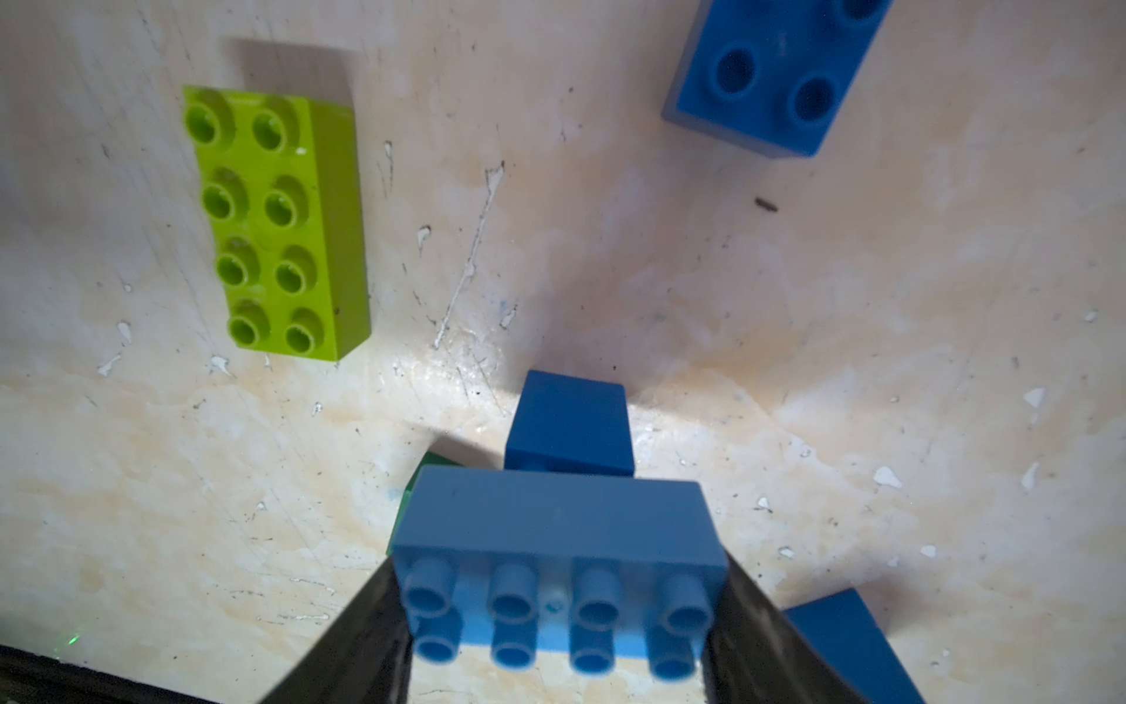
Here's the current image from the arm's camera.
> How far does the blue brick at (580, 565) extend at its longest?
2.5 inches end to end.
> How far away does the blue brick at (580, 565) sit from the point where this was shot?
I'd say 2.9 inches.
